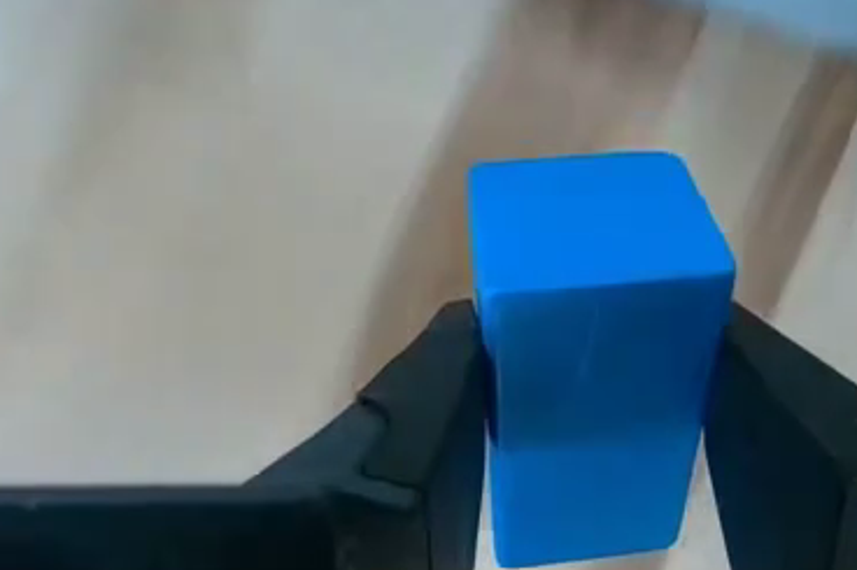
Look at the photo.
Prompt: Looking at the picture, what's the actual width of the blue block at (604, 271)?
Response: 2.7 centimeters

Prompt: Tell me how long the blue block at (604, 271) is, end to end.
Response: 6.0 centimeters

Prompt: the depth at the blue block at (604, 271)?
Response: 8.7 centimeters

